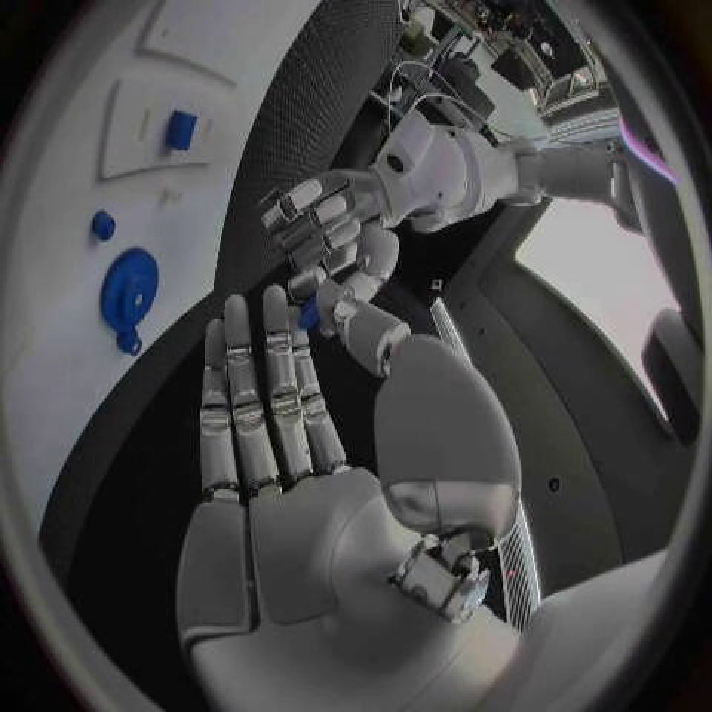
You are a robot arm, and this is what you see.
**Camera-to-point 206,321 range? Roughly is fine.**
30 cm.

